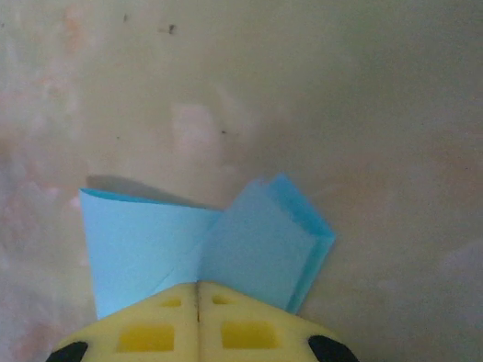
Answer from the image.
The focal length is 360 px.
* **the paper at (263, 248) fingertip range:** 26 millimetres
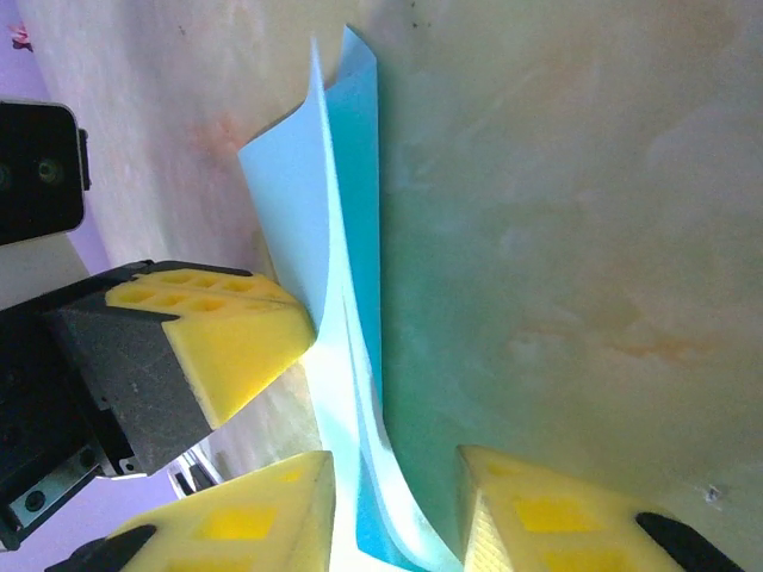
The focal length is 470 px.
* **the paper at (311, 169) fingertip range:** 74 millimetres
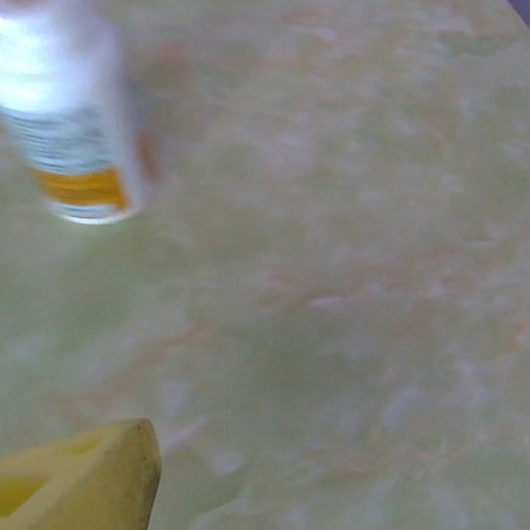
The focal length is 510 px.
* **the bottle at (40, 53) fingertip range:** 153 millimetres
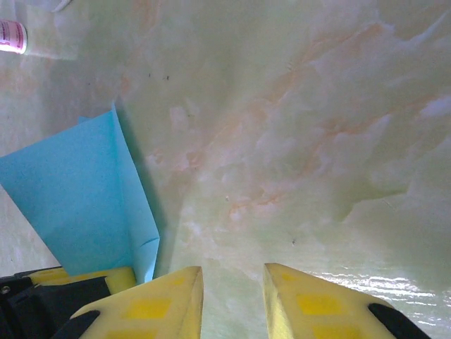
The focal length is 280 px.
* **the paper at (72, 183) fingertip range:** 150 millimetres
